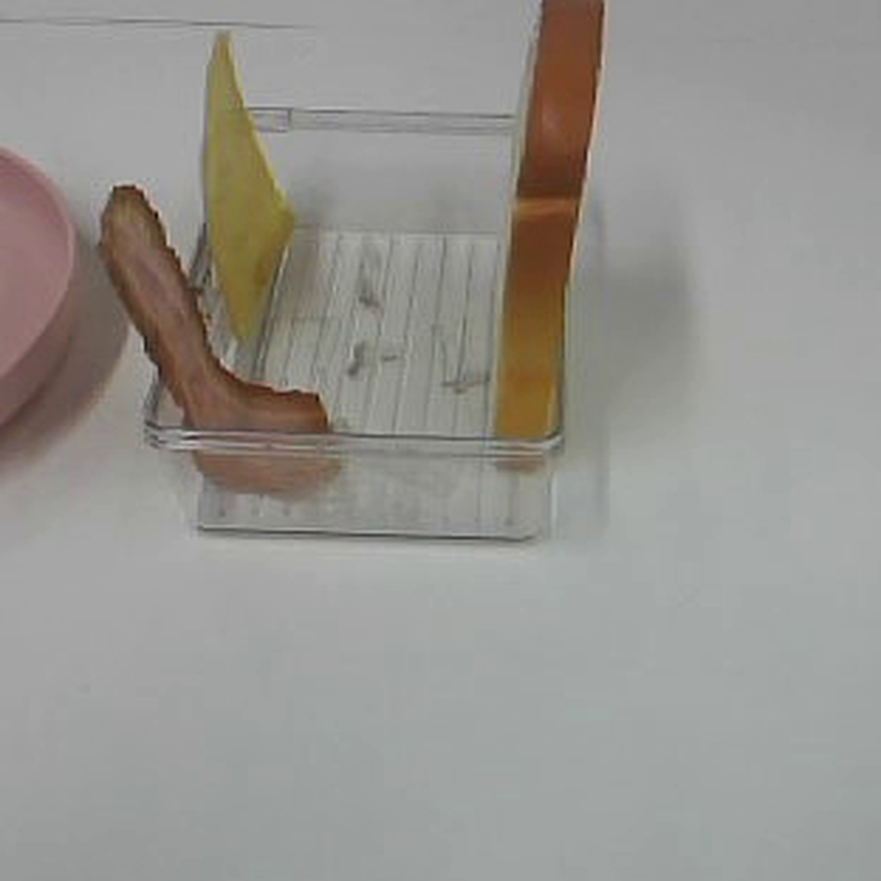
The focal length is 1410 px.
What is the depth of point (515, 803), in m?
0.41
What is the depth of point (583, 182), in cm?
41.9
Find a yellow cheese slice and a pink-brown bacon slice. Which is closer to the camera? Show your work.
Yellow cheese slice: at (247, 207), depth ≈ 53.4 cm
Pink-brown bacon slice: at (153, 286), depth ≈ 44.2 cm
Depths: 44.2 < 53.4
Answer: pink-brown bacon slice
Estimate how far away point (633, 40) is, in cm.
67.8
